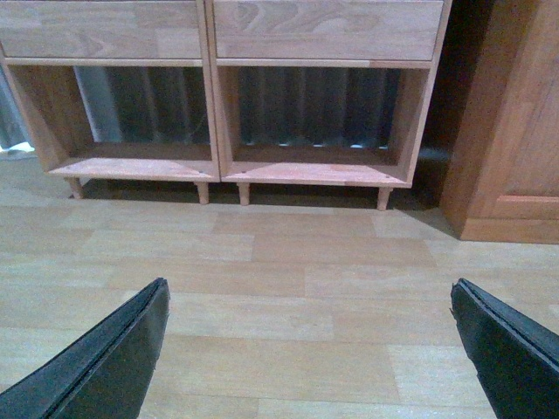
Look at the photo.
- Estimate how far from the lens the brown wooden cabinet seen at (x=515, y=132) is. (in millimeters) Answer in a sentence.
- As far as I can tell, the brown wooden cabinet seen at (x=515, y=132) is 847 mm from the camera.
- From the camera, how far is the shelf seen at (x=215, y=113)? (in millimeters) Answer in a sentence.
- The camera is separated from the shelf seen at (x=215, y=113) by 1000 mm.
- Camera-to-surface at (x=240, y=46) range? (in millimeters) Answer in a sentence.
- Looking through the camera, the surface at (x=240, y=46) is about 896 mm away.
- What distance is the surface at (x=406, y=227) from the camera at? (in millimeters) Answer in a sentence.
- Looking through the camera, the surface at (x=406, y=227) is about 1064 mm away.
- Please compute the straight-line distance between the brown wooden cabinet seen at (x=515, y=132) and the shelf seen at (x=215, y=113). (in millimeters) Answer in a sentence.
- The straight-line distance between the brown wooden cabinet seen at (x=515, y=132) and the shelf seen at (x=215, y=113) is 786 mm.
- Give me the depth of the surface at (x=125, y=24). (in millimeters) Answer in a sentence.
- Seen from the camera, the surface at (x=125, y=24) lies at a depth of 877 mm.
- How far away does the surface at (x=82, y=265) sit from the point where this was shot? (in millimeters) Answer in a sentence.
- From where the picture was taken, the surface at (x=82, y=265) is about 918 mm away.
